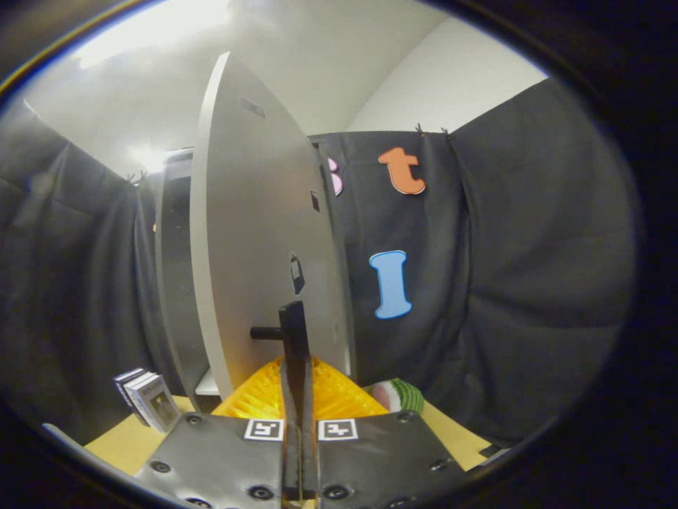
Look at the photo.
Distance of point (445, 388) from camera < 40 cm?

No.

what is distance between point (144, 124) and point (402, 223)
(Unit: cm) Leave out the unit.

223.3

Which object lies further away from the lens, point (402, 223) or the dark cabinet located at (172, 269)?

point (402, 223)

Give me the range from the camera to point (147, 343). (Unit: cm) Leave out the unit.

70.9

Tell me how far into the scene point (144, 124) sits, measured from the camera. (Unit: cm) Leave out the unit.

113.4

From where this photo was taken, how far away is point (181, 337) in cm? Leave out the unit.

36.4

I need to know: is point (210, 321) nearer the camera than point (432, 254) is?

Yes.

